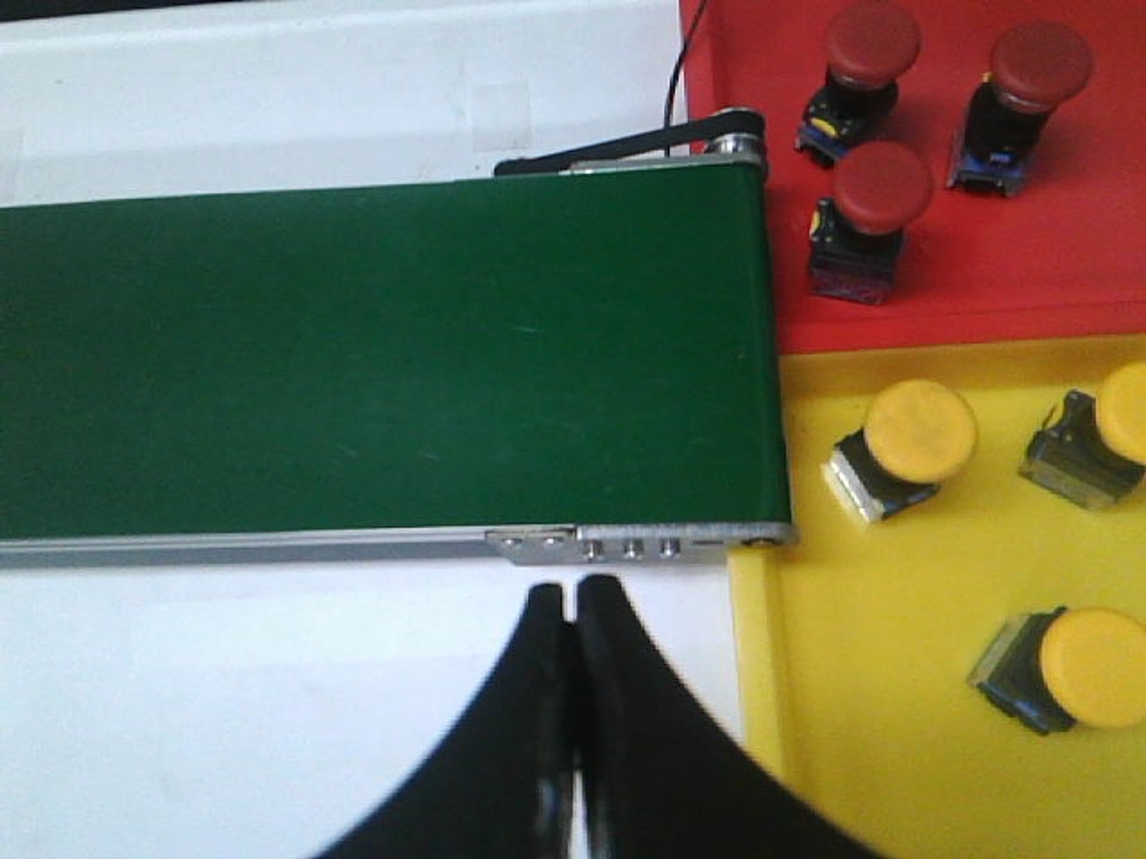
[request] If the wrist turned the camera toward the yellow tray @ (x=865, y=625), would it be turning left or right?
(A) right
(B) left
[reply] (A) right
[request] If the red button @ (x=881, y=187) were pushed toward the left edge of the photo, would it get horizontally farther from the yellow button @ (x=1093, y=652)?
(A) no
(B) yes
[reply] (B) yes
